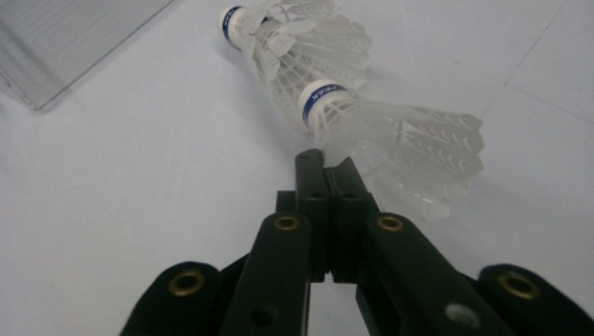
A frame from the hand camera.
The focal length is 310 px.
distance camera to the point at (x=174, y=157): 18.9 centimetres.
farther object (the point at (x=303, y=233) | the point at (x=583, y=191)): The point at (x=583, y=191).
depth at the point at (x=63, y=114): 21.7 centimetres.
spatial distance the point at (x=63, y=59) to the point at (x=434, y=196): 28.3 centimetres.
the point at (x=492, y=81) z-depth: 17.9 centimetres.
